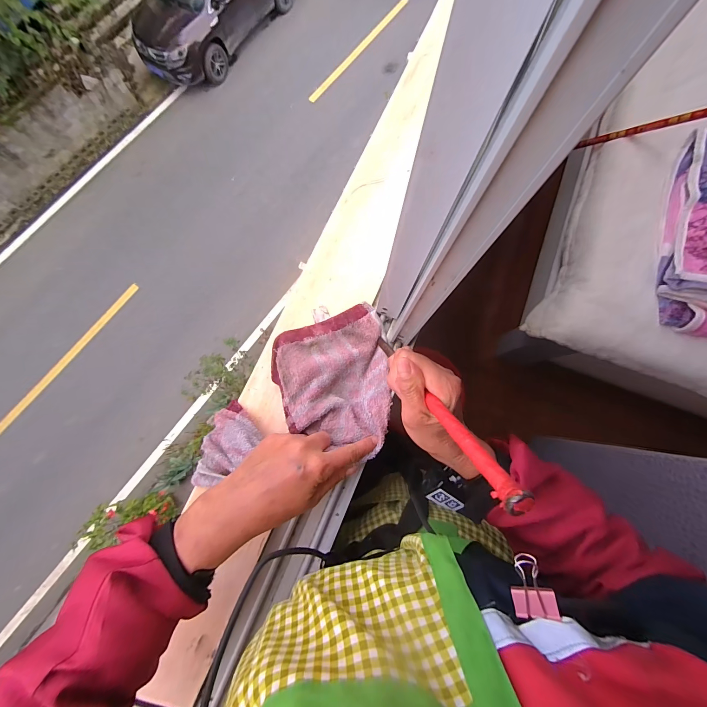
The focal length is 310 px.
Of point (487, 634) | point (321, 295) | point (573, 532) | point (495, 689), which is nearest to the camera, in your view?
point (495, 689)

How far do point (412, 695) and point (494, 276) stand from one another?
166.8cm

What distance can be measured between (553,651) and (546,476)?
141 mm

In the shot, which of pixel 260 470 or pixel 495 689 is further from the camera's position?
pixel 260 470

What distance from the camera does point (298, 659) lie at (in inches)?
7.46

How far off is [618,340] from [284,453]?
1001 mm

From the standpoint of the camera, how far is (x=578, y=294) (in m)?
0.90

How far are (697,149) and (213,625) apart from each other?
4.823ft

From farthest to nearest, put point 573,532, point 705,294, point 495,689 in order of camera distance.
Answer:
1. point 705,294
2. point 573,532
3. point 495,689

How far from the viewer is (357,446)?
0.33 metres

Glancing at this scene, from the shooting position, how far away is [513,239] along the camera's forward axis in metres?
1.54

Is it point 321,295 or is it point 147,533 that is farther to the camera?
point 321,295

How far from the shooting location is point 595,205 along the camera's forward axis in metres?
0.94

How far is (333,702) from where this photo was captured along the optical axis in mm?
157

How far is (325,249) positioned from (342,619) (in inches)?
15.60

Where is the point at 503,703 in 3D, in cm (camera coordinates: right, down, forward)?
(7.5, 17.5, 15.6)

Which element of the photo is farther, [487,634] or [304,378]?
[304,378]

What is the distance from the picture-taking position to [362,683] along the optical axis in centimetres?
16.8

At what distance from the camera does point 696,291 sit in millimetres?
797

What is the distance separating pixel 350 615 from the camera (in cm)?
22.3

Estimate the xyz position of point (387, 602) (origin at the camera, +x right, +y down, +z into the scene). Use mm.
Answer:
(24, 175, 220)

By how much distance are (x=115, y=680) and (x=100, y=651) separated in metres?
0.03

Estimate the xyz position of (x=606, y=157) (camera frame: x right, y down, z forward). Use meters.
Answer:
(0.779, -0.603, 0.960)
